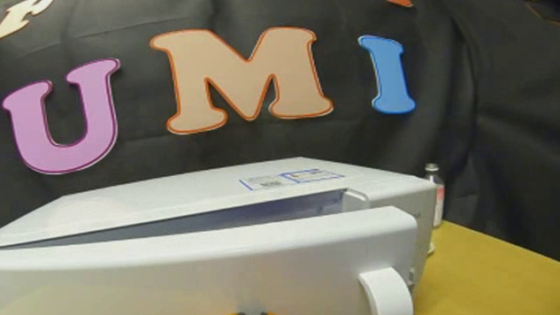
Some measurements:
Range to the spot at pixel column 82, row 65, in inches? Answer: 18.4 inches
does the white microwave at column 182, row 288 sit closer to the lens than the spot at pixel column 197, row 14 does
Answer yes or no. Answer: yes
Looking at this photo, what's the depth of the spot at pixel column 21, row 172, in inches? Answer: 16.8 inches
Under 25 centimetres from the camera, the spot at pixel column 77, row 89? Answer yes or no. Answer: no
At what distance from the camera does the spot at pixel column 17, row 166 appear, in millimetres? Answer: 421 millimetres
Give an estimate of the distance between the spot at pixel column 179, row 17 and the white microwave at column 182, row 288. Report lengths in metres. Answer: 0.636 metres
